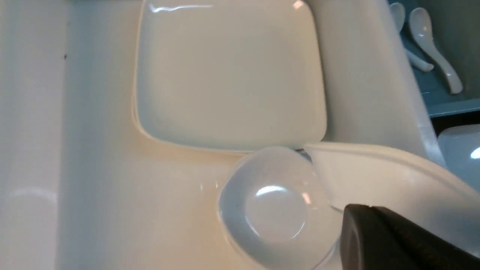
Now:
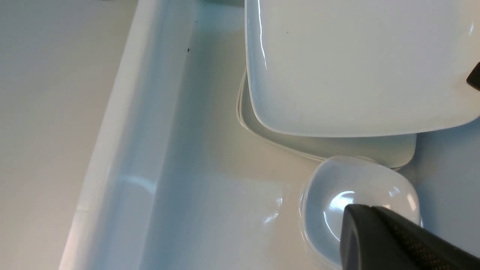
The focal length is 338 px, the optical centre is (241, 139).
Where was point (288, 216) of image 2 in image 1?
[211, 221]
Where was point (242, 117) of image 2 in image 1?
[139, 124]
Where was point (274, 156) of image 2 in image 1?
[185, 160]
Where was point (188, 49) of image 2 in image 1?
[65, 56]
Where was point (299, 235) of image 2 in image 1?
[225, 239]
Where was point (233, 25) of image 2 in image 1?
[115, 18]
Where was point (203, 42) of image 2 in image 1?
[82, 42]
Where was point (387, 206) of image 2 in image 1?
[307, 190]
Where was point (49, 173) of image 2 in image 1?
out of view
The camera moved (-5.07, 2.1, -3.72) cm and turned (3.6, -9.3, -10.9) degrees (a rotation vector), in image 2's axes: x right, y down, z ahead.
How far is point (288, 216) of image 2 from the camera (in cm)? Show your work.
Same point in image 1: (211, 221)
Lens distortion: small
Without the rotation = (211, 221) rotated by (-3.6, 9.3, 10.9) degrees = (248, 241)
Shift in x = 248 - 288 = -40 px
Pixels from centre = 248 - 241 = 7 px
Depth = (focal length · move right - pixels from centre · move ahead) / shift = (338 · (-5.07) - 7 · (-3.72)) / (-40) = (-1713.66 - (-26.04)) / (-40) = -1687.62 / (-40) = 42.2 cm
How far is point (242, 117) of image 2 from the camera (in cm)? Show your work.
Same point in image 1: (139, 124)
Lens distortion: small
Without the rotation = (139, 124) rotated by (-3.6, 9.3, 10.9) degrees = (199, 132)
Shift in x = 199 - 242 = -43 px
Pixels from centre = 199 - 241 = -42 px
Depth = (focal length · move right - pixels from centre · move ahead) / shift = (338 · (-5.07) - (-42) · (-3.72)) / (-43) = (-1713.66 - 156.24) / (-43) = -1869.9 / (-43) = 43.5 cm
